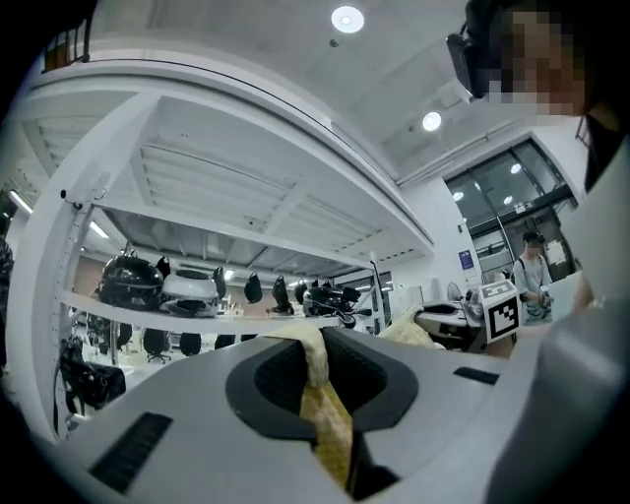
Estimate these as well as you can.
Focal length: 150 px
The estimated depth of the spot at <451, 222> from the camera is 310.4cm.
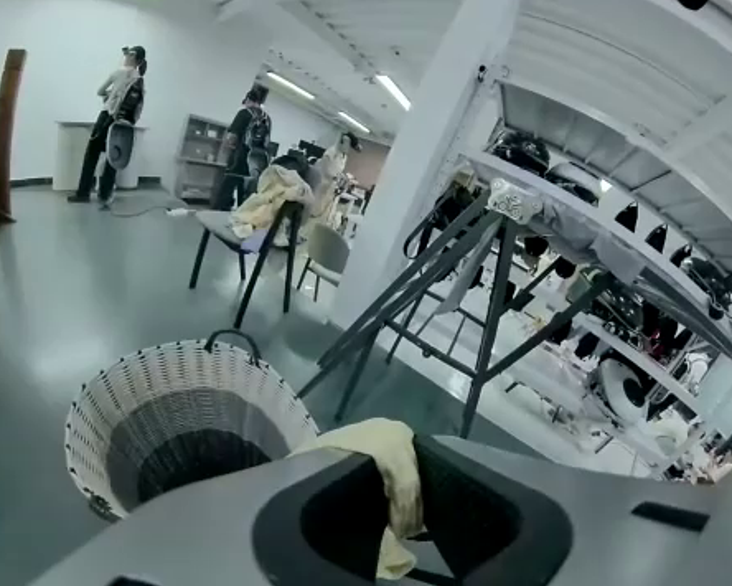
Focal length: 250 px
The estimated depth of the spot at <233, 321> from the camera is 121.5cm.
